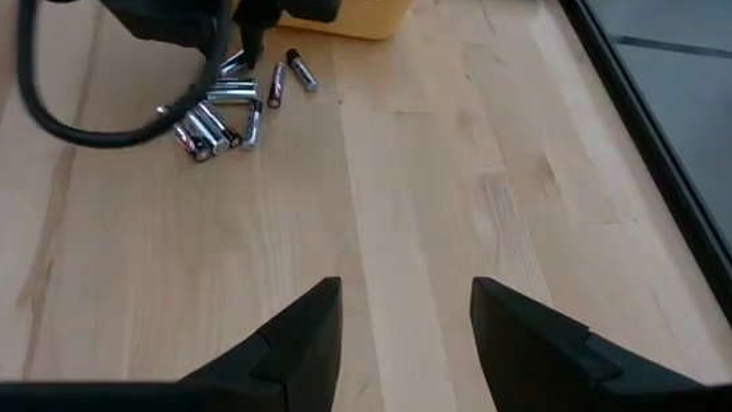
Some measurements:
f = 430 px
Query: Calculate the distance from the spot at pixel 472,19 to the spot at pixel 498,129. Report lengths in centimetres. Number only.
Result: 15.7
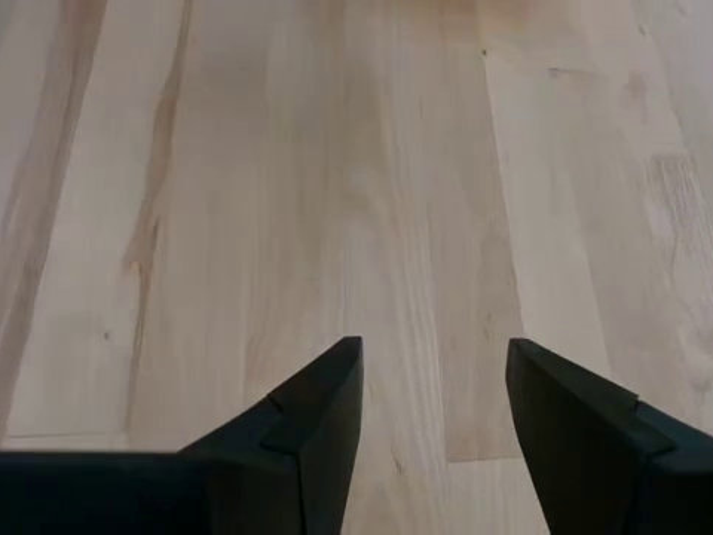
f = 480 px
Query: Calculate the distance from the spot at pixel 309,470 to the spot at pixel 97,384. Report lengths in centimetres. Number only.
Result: 19.0
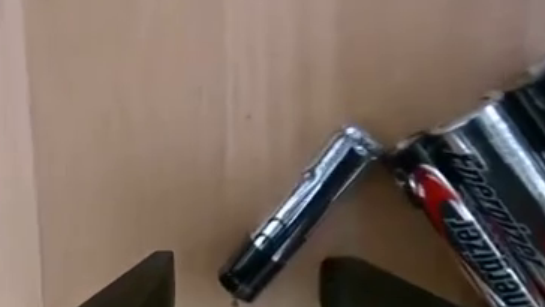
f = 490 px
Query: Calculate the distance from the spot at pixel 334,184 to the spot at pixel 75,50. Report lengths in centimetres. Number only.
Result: 5.7
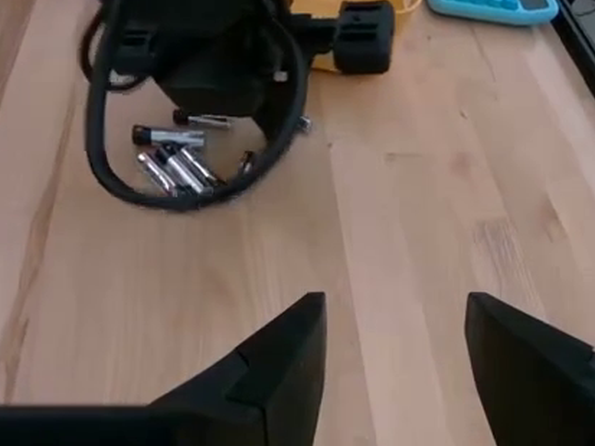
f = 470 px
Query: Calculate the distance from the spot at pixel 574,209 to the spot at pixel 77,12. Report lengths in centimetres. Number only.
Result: 45.9
